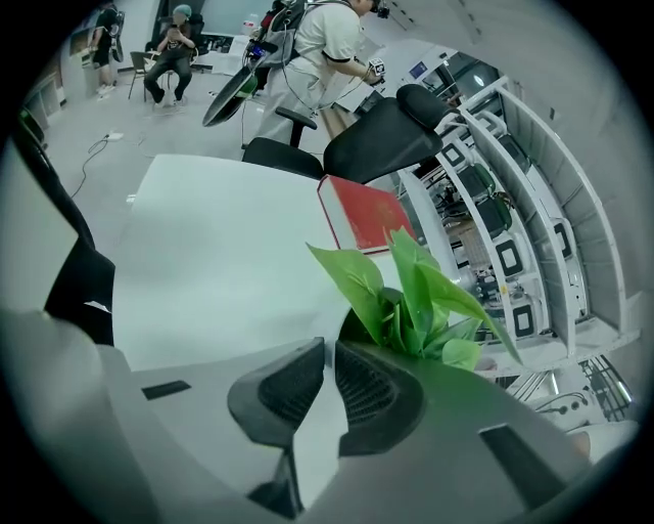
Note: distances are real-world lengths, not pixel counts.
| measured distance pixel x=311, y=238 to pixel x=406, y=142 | 59.1 cm |
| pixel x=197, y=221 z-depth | 18.1 cm |
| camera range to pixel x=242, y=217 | 22.3 cm |
